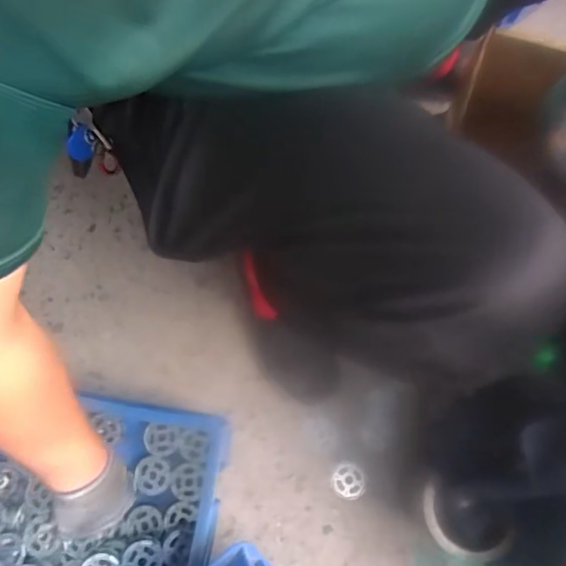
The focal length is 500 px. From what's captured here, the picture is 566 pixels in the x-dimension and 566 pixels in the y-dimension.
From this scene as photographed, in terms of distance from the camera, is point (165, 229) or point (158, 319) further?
point (158, 319)

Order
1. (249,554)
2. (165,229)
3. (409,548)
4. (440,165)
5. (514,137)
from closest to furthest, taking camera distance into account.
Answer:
(440,165)
(165,229)
(249,554)
(514,137)
(409,548)

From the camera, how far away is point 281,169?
0.380 metres

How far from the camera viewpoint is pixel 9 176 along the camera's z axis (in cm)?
25.2

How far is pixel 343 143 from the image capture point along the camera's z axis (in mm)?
364

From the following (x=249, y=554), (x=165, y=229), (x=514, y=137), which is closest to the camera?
(x=165, y=229)

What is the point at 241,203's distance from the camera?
0.394 meters

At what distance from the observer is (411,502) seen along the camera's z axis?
0.690 m

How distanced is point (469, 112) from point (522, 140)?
7.4 cm

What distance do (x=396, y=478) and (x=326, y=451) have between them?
104mm

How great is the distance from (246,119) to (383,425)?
47.7 centimetres

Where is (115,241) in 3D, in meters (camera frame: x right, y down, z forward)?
(-0.262, -0.065, 0.780)

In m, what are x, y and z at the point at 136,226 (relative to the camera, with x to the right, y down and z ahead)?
(-0.232, -0.089, 0.789)

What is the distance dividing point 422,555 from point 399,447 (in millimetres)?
146

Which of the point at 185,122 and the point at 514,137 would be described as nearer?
the point at 185,122

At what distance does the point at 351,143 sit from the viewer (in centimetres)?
36.1

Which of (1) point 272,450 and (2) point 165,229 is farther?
(1) point 272,450

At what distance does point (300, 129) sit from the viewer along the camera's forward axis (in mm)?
374

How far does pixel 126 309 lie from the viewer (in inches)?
29.71

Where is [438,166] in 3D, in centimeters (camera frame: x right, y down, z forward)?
(10.2, -7.7, 32.8)

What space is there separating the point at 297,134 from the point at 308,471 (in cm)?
50.0

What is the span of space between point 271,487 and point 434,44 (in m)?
0.589

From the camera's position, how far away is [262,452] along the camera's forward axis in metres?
0.718
